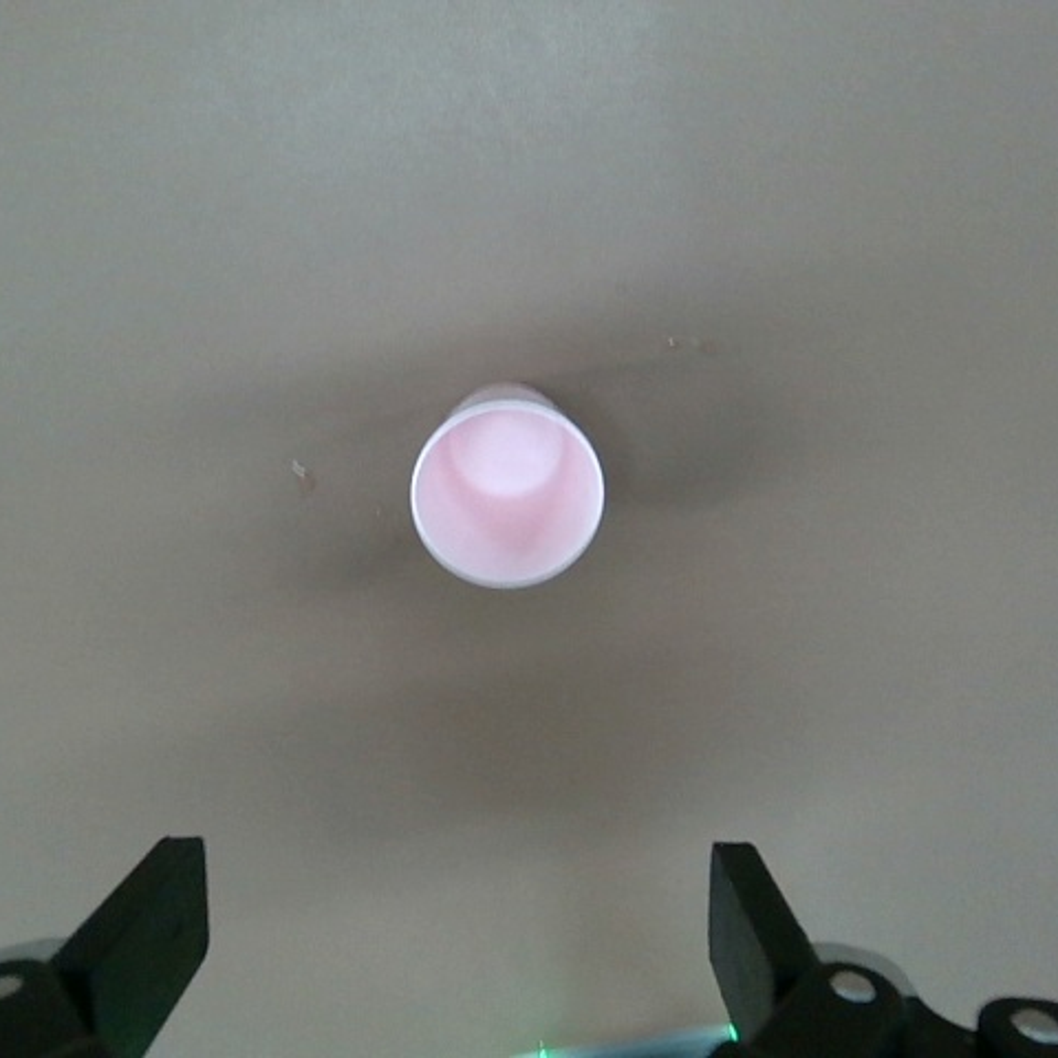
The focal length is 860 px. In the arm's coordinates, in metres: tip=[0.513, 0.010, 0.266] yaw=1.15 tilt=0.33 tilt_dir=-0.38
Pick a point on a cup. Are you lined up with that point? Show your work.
Cup: pixel (503, 490)
Going straight down, the gripper lands at: (483, 446)
Offset right in the picture ≈ 0.009 m
Offset up in the picture ≈ -0.022 m
Picture right, in the arm's axes = (cos(yaw), sin(yaw)) = (cos(1.15), sin(1.15)) = (0.408, 0.913)
Picture up, in the arm's axes = (-sin(yaw), cos(yaw)) = (-0.913, 0.408)
Move = offset right × picture right + offset up × picture up = 0.009 × (0.408, 0.913) + (-0.022) × (-0.913, 0.408) = (0.024, -0.001) m
New position = tip + move = (0.513, 0.010) + (0.024, -0.001) = (0.537, 0.009) m
Length of the move = √(0.024² + (-0.001)²) = 0.024 m
Lined up (within 0.02 m)? 0.024 ≥ 0.02, so no
